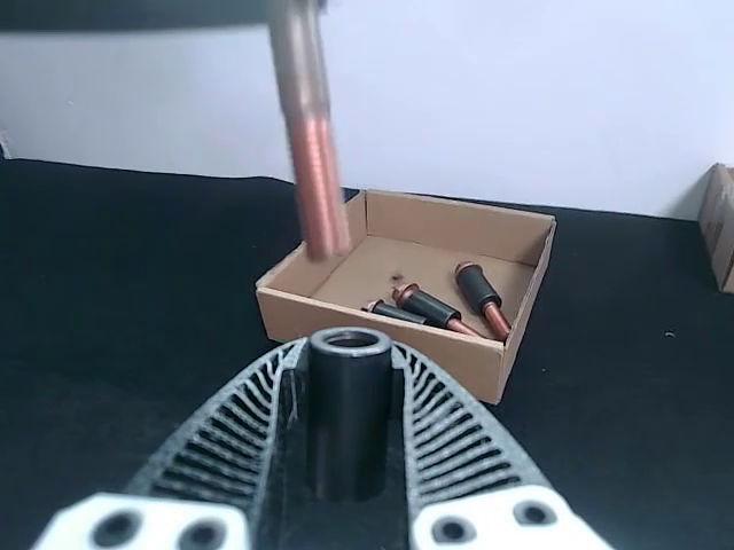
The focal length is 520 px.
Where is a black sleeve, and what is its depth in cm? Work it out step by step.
Location: (348, 429)
Opposite edges: (350, 328), (350, 501)
Size in pixels = 501 − 328 = 173 px
Physical size ≈ 4.1 cm
Depth = focal length × physical size / size in pixels = 520 × 4.1 / 173 = 12.3 cm
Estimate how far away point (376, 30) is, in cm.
45.9
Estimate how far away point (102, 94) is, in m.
0.596
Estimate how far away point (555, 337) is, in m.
0.335
